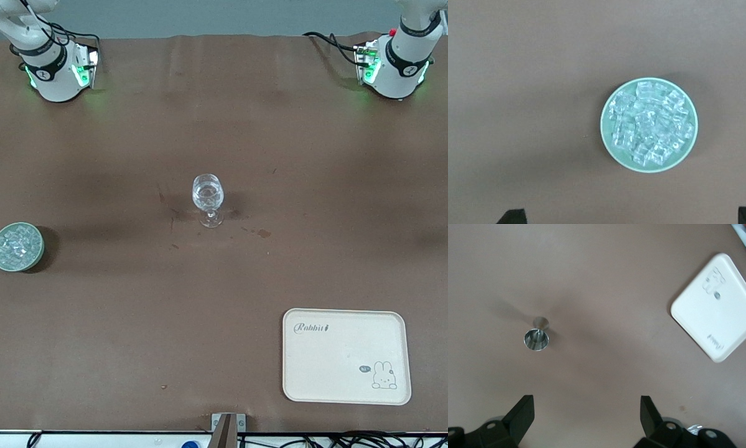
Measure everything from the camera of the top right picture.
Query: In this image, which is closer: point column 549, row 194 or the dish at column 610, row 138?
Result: the dish at column 610, row 138
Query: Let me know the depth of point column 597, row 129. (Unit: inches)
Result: 22.0 in
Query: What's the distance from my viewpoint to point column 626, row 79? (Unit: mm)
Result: 536 mm
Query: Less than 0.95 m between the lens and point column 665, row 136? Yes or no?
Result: yes
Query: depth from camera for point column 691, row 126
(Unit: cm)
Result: 49.0 cm
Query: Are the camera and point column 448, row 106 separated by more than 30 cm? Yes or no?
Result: yes
